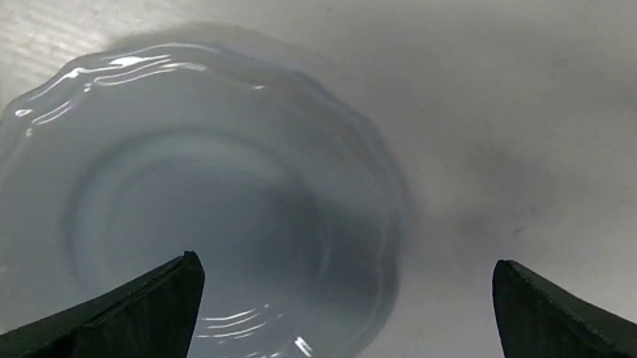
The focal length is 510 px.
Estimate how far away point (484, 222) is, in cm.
21.4
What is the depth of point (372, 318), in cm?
22.3
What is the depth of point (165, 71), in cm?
16.1
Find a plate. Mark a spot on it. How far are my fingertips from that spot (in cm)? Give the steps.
Where the fingertips would meet: pixel (345, 268), depth ≈ 14.9 cm
Plate: pixel (154, 152), depth ≈ 17.9 cm
Forward = object depth − fingertip depth = 17.9 − 14.9 = 3.0 cm
Right of the fingertips ≈ -6.8 cm
Down from the fingertips ≈ -3.7 cm
Distance = √(forward² + right² + down²) = √(3.0² + (-6.8)² + (-3.7)²) = 8.3 cm
